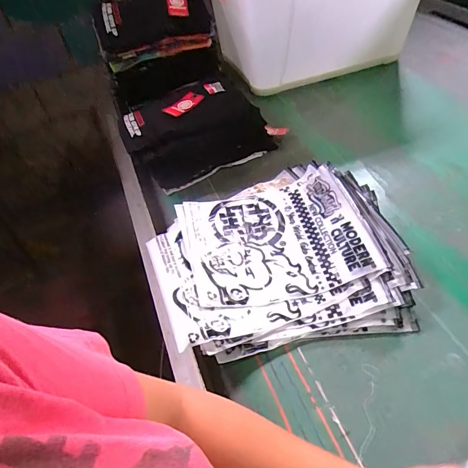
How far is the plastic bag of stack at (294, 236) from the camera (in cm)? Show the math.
Opposite edges: (192, 272), (366, 221)
Real span ≈ 32.3 cm
Span in the image = √((366 - 192)² + (272 - 221)²) = 181 px
Focal length ≈ 370 px
Distance from the camera = focal length × real span / span in the image = 370 × 32.3 / 181 = 66.0 cm
